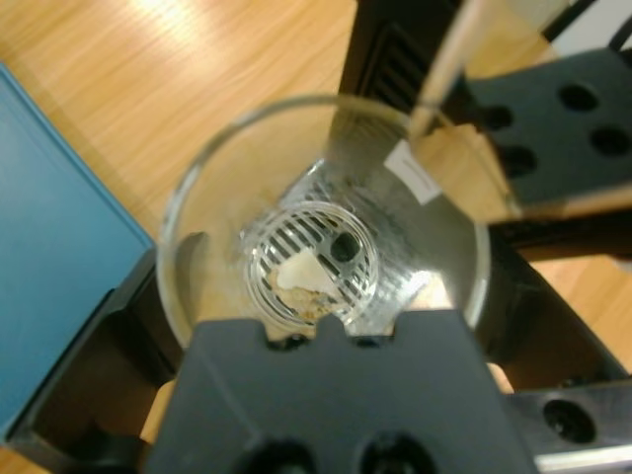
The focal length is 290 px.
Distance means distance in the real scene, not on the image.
[request] Distance of the spot at [262, 88] relative to the spot at [581, 333]? Roughly is fine. Don't use digits.
[reply] One hundred eighty-nine millimetres
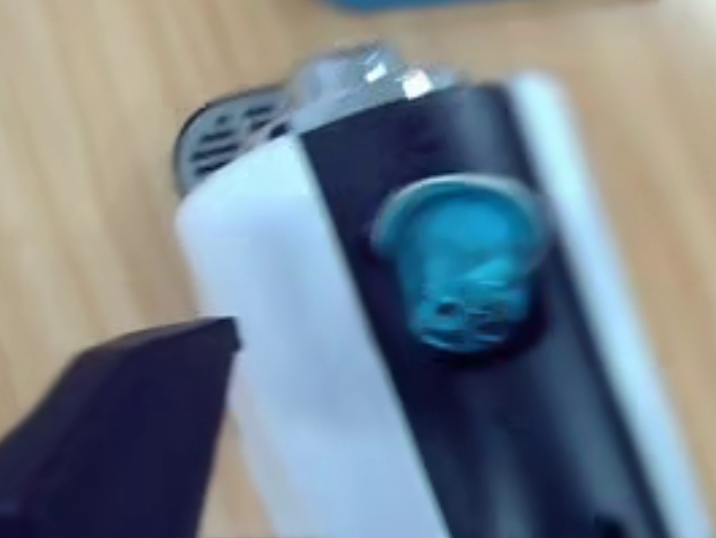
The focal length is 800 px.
[request] Distance of the spot at [663, 323] relative to the spot at [185, 50]? Roughly is fine. Don't use digits.
[reply] Two hundred sixty-seven millimetres
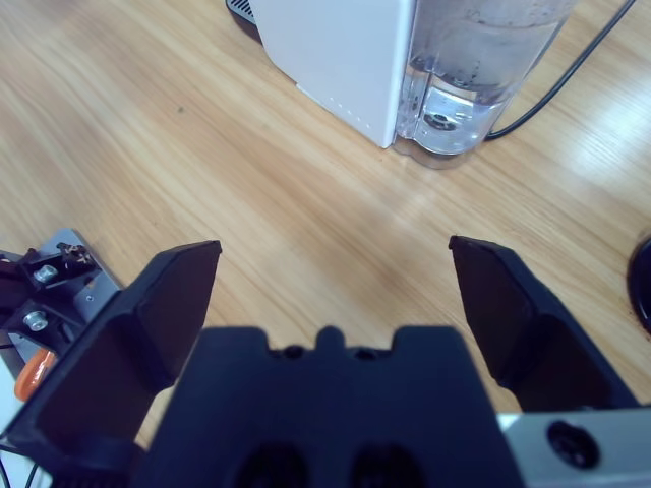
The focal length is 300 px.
[request] Distance of the spot at [378, 27] relative to the spot at [288, 31]? Roughly is fine. Don't use digits.
[reply] One hundred fifteen millimetres
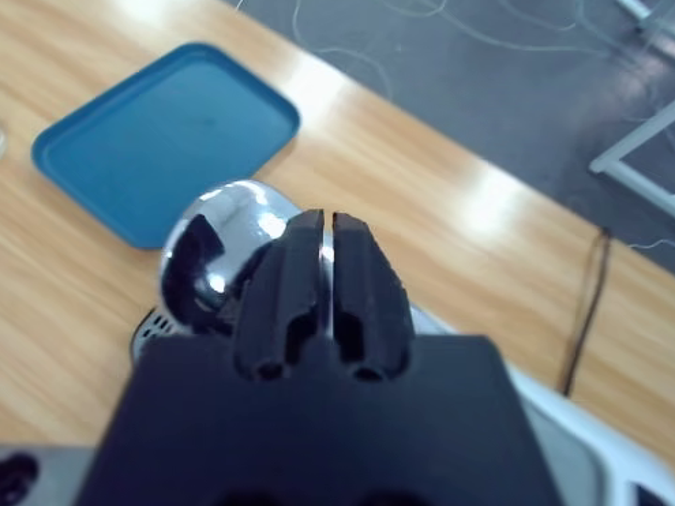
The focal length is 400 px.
[request] Distance of the spot at [587, 81] relative to the spot at [645, 66]? Roughly is fine. Don't use digits.
[reply] Four hundred seventy-four millimetres
